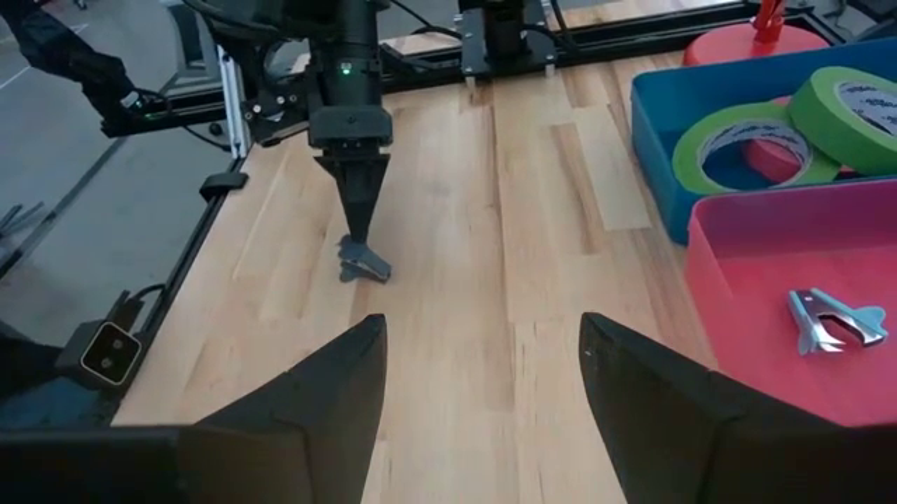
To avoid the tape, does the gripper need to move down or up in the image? down
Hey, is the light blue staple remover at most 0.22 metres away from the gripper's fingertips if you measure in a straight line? Nope
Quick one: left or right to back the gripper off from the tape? left
